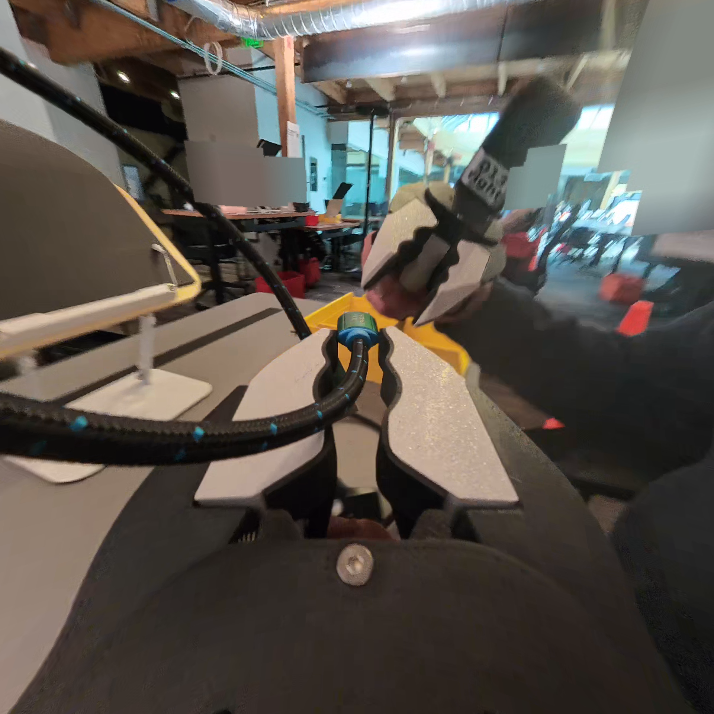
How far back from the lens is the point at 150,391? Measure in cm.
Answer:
50.1 cm.
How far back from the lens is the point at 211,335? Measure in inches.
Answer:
28.4 in.
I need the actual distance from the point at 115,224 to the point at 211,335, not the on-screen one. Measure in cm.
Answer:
31.5 cm.
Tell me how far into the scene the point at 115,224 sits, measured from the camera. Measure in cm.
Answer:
44.1 cm.
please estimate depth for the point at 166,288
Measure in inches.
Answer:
16.9 in.
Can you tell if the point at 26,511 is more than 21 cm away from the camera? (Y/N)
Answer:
Y.
